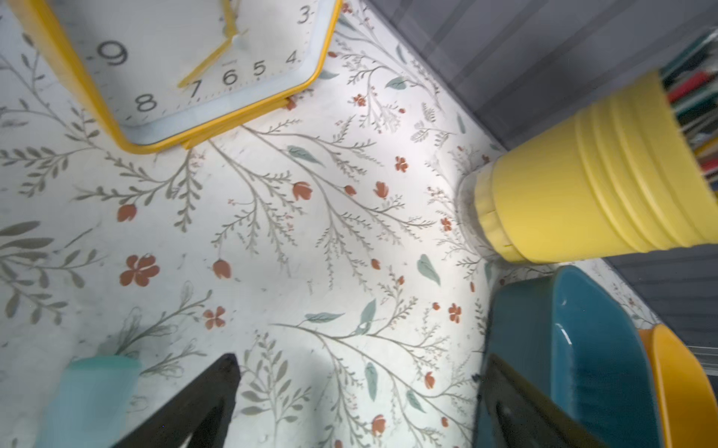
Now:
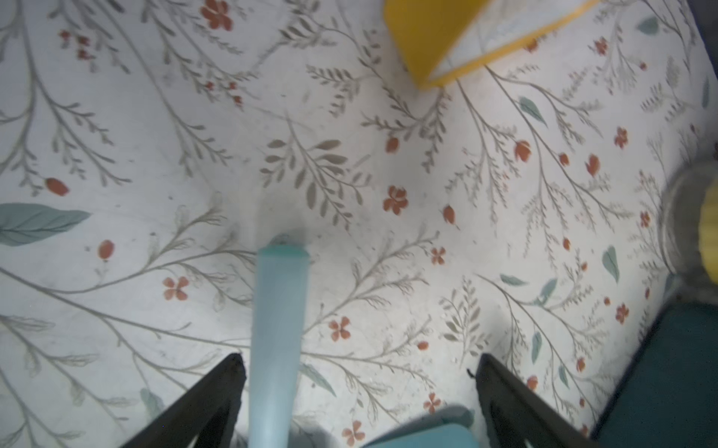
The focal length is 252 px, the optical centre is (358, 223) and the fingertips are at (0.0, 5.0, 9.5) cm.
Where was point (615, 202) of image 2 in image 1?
[413, 216]
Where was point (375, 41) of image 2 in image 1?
[89, 116]
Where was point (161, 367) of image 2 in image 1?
out of view
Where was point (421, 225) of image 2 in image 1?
[183, 289]
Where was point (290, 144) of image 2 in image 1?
out of view
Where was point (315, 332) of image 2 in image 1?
out of view
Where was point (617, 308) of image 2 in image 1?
[449, 309]
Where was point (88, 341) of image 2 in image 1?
out of view
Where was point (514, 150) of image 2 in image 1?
[292, 192]
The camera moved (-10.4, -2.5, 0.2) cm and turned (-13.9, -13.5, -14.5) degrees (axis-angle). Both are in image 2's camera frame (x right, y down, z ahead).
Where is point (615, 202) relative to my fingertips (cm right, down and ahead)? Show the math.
Same point in image 1: (413, 216)
Lens distortion: small
With the camera's turn undone = (413, 216) rotated by (13.9, 13.5, 14.5) degrees = (491, 174)
Parallax in x = 491 - 615 = -124 px
Pixels from centre = 491 - 358 = 133 px
Depth = (focal length × move right - pixels from centre × move ahead) / parallax = (252 × (-10.4) - 133 × 0.2) / (-124) = (-2620.8 - 26.6) / (-124) = -2647.4 / (-124) = 21.4 cm
Right of the camera = (x - centre x) × depth / focal length = (615 - 358) × 21.4 / 252 = 21.8 cm
Down from the camera = (y - centre y) × depth / focal length = (202 - 223) × 21.4 / 252 = -1.8 cm
From the fingertips = (right, down, depth) - fingertips = (21.8, -1.8, 21.4) - (0.0, 5.0, 9.5) = (21.8, -6.8, 11.9) cm
Would closing now pinch that exact spot? no
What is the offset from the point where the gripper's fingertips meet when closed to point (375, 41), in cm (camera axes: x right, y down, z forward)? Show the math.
Same point in image 1: (89, 116)
Lens distortion: small
With the camera's turn undone = (89, 116) rotated by (13.9, 13.5, 14.5) degrees = (200, 6)
Parallax in x = 200 - 375 = -175 px
Pixels from centre = 200 - 358 = -158 px
Depth = (focal length × move right - pixels from centre × move ahead) / parallax = (252 × (-10.4) - (-158) × 0.2) / (-175) = (-2620.8 - (-31.6)) / (-175) = -2589.2 / (-175) = 14.8 cm
Right of the camera ≈ 1.0 cm
Down from the camera ≈ -10.1 cm
From the fingertips = (right, down, depth) - fingertips = (1.0, -10.1, 14.8) - (0.0, 5.0, 9.5) = (1.0, -15.1, 5.3) cm
Would closing now pinch that exact spot? no
